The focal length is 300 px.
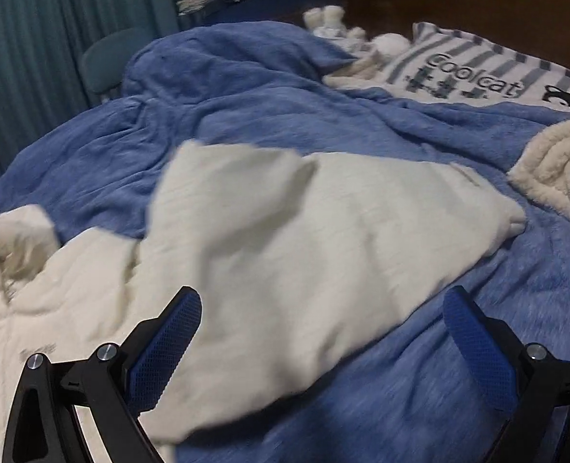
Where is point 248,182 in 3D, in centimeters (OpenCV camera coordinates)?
(-2.6, -3.5, 20.9)

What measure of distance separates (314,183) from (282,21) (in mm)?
1054

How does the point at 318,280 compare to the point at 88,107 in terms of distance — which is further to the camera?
the point at 88,107

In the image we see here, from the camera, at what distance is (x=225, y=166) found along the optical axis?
20.7 centimetres

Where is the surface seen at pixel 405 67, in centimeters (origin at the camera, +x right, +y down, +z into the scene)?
(27.3, -38.3, 57.5)

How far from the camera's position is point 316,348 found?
157 millimetres

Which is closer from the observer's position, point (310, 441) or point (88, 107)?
point (310, 441)

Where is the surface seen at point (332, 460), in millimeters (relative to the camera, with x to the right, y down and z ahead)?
(22, 135, 134)

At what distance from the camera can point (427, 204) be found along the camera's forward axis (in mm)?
210

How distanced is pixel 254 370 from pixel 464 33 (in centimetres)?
85.6

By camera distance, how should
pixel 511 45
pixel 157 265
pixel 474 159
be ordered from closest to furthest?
pixel 157 265
pixel 474 159
pixel 511 45

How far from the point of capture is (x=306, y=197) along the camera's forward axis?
23.1 cm

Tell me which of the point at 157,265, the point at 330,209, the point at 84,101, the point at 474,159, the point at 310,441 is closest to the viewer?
the point at 310,441

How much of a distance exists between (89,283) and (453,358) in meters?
0.340

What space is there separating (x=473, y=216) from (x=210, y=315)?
202mm

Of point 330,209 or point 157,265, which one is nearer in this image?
point 157,265

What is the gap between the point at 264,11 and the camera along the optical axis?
3.145ft

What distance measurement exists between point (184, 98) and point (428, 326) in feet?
2.156

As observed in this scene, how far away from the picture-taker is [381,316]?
0.167 m

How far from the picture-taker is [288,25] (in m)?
0.609

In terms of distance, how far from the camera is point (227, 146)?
0.722 feet

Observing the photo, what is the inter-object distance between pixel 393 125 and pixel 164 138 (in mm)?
458

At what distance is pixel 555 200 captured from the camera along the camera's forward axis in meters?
0.232
